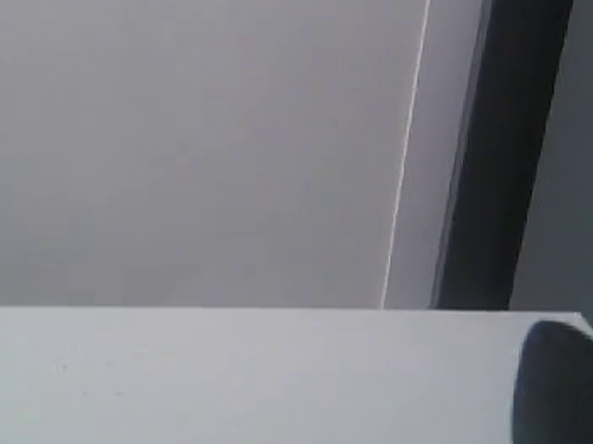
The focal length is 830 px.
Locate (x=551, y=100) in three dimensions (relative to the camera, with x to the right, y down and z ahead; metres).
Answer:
(0.198, -0.097, 0.678)

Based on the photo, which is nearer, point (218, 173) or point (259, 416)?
point (259, 416)

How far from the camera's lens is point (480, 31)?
0.698 m

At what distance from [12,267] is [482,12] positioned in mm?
477

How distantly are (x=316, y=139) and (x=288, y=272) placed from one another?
143mm

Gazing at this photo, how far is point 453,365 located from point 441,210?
37.9 centimetres

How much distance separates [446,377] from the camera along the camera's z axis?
418mm

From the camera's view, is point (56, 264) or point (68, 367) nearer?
point (68, 367)

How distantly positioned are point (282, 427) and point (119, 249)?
0.434 meters

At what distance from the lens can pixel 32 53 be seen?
0.671m

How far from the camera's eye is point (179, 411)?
379 mm

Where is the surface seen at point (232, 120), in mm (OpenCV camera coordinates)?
(-55, -88, 721)

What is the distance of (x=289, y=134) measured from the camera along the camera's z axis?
73.4 cm

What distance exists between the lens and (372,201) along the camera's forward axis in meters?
0.777

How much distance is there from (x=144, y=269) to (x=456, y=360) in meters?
0.421

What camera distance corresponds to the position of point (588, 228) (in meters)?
0.617

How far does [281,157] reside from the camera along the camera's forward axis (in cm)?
73.8

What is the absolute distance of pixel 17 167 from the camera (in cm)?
71.0

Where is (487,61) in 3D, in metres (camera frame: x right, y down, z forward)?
(0.154, -0.131, 0.692)

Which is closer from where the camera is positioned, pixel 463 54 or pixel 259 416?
pixel 259 416

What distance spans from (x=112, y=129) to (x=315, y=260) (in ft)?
0.757
